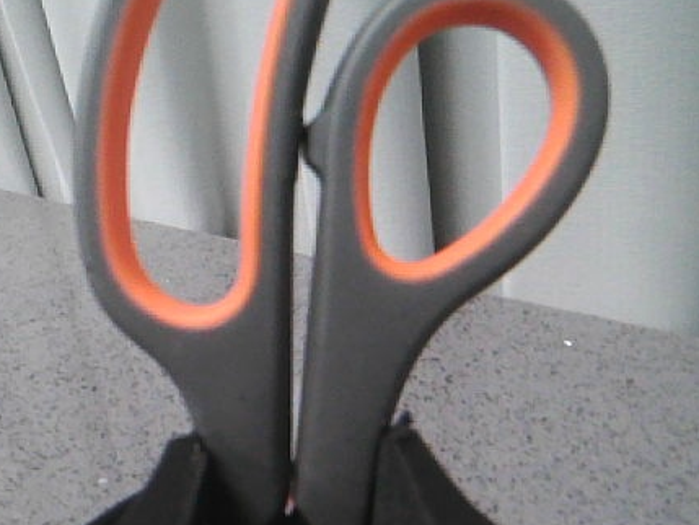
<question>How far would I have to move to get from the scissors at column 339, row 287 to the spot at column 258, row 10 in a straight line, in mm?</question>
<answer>368 millimeters.</answer>
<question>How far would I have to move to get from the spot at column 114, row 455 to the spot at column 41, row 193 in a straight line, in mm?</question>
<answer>361 millimeters.</answer>
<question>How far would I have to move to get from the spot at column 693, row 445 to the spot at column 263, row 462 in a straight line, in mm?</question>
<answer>239 millimeters.</answer>
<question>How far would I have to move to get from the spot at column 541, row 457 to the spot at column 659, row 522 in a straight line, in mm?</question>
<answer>46 millimeters.</answer>
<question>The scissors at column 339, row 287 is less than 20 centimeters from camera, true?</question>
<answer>Yep.</answer>
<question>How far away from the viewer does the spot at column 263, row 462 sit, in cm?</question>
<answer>11.1 centimeters.</answer>
